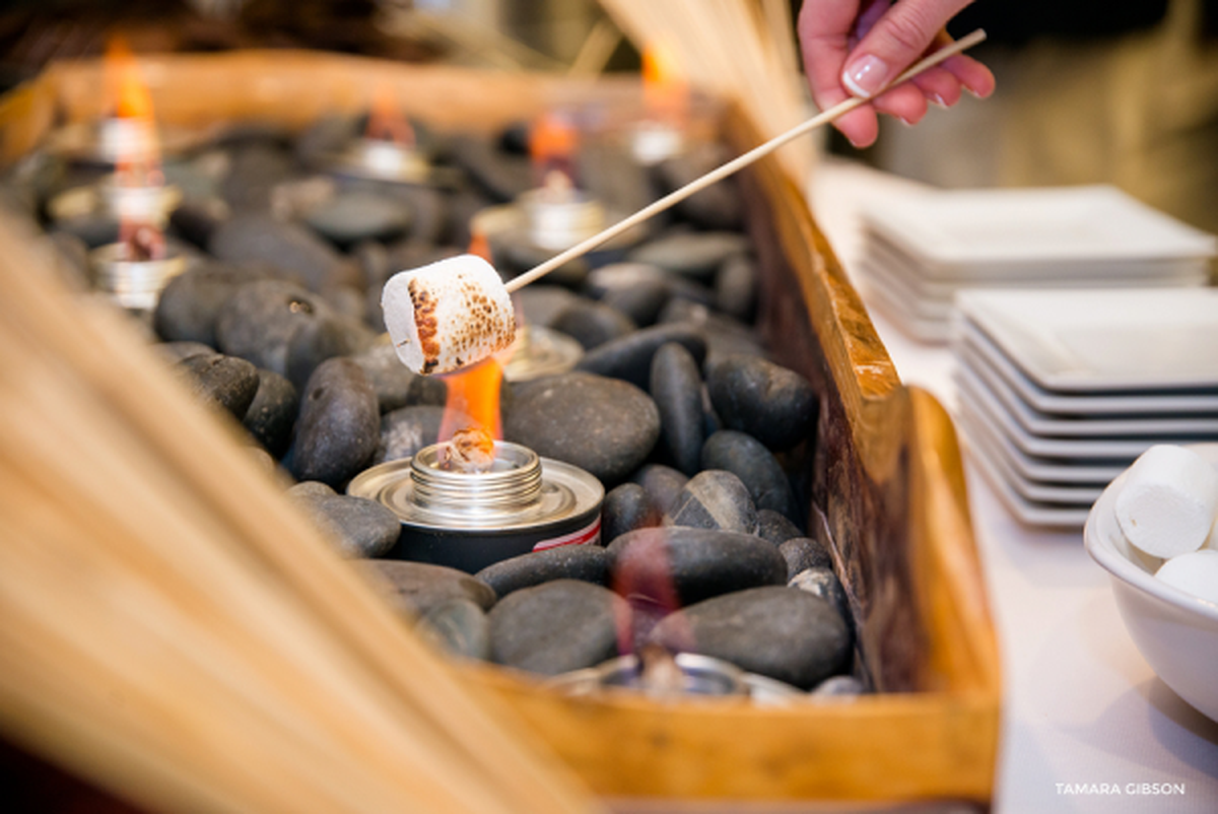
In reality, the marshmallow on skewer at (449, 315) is 3.2 centimetres wide.
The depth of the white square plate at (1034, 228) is 90.6 centimetres.
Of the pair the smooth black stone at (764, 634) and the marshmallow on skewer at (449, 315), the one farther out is the marshmallow on skewer.
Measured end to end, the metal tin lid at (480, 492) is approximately 7.7 centimetres.
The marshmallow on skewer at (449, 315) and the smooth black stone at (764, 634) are 14.4 centimetres apart.
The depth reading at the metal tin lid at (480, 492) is 50.6 centimetres.
